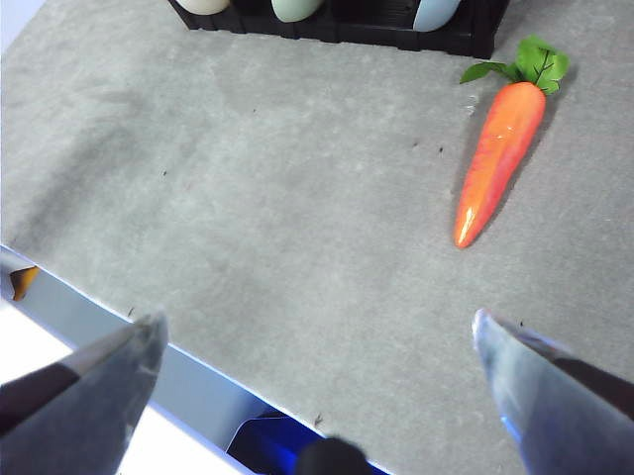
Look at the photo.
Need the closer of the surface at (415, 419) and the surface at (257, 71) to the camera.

the surface at (415, 419)

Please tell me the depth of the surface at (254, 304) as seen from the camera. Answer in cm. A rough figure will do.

about 39 cm

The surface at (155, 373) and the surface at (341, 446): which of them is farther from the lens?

the surface at (155, 373)

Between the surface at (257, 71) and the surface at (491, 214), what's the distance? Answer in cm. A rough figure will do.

about 32 cm

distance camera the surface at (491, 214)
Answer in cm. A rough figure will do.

about 35 cm

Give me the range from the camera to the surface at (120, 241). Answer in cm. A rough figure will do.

about 48 cm

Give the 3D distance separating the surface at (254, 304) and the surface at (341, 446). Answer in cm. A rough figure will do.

about 31 cm

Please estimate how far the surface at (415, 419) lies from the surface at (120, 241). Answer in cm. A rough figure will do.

about 35 cm

